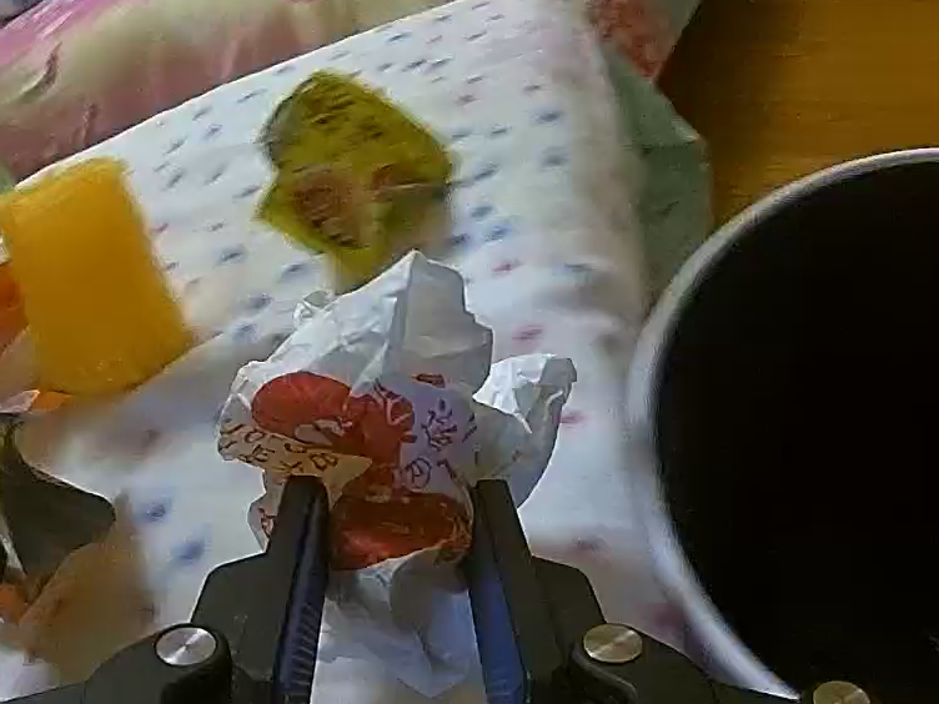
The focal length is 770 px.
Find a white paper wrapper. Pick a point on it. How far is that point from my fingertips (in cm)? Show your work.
Where the fingertips would meet: at (396, 517), depth ≈ 12.9 cm
White paper wrapper: at (382, 400), depth ≈ 11.0 cm
Ahead = object depth - fingertip depth = 11.0 - 12.9 = -1.9 cm
Right of the fingertips ≈ -0.2 cm
Down from the fingertips ≈ -2.3 cm
Straight-line distance = √(ahead² + right² + down²) = √((-1.9)² + (-0.2)² + (-2.3)²) = 3.0 cm
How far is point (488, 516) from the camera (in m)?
0.105
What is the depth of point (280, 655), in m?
0.078
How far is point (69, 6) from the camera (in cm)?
119.0
